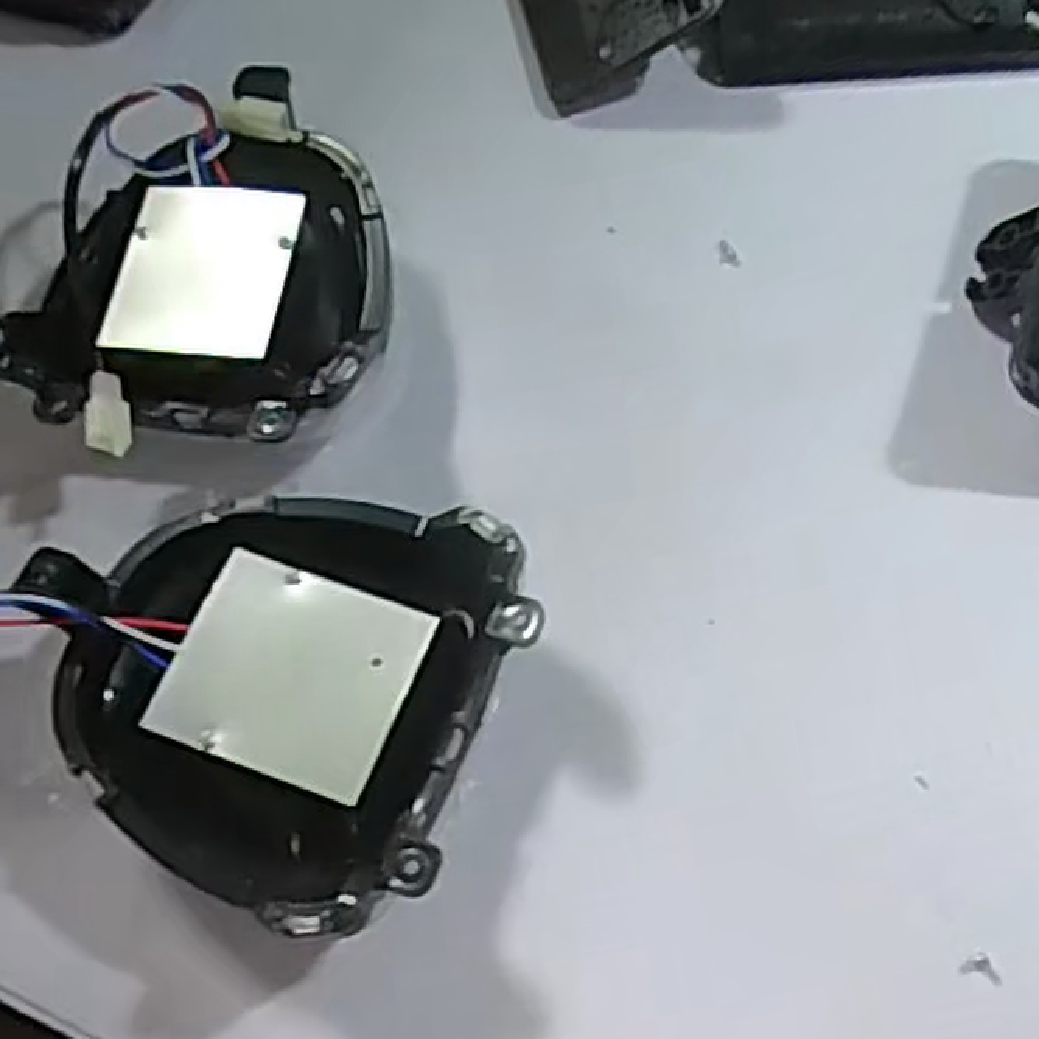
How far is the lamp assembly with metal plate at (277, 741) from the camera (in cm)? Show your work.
Opposite edges: (14, 584), (521, 584)
Physical size ~ 16.3 cm
Size in the image = 521 - 14 = 507 px
Focal length ~ 1170 px
Depth = focal length * physical size / size in the image = 1170 * 16.3 / 507 = 37.6 cm
